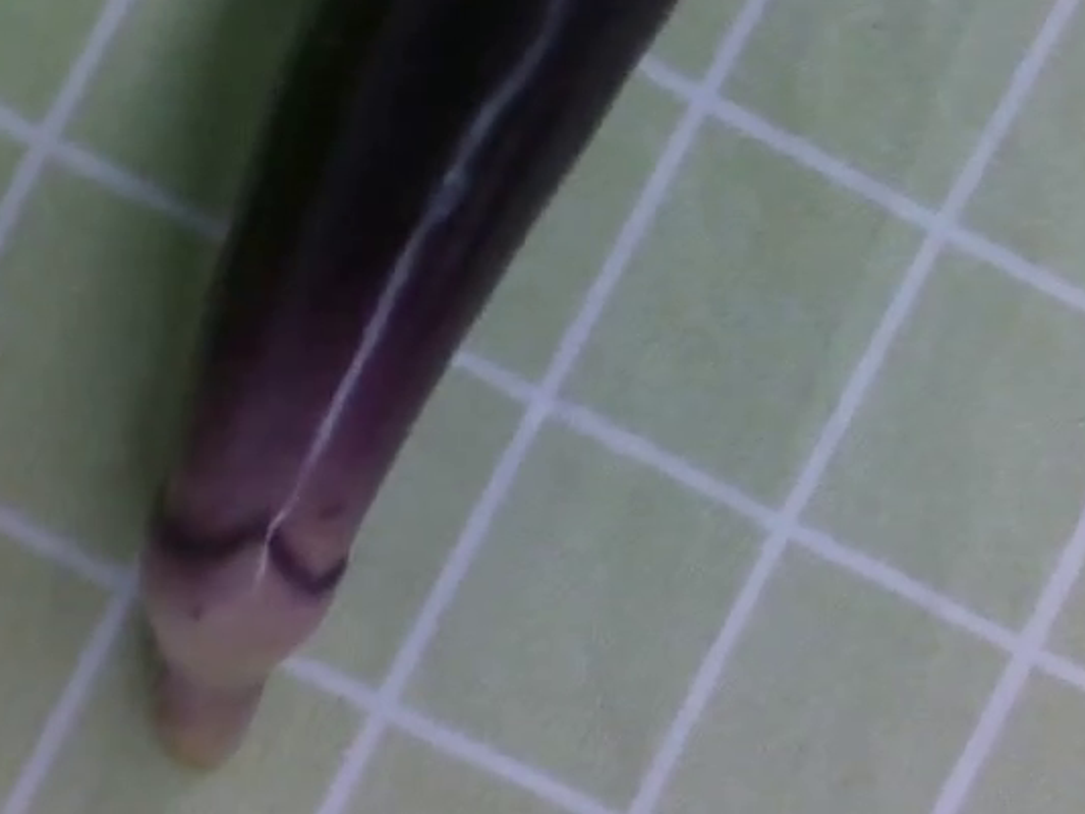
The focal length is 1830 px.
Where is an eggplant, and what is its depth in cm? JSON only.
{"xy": [493, 102], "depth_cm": 22.4}
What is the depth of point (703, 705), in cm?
26.1
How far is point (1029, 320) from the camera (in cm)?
26.5
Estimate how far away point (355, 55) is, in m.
0.224
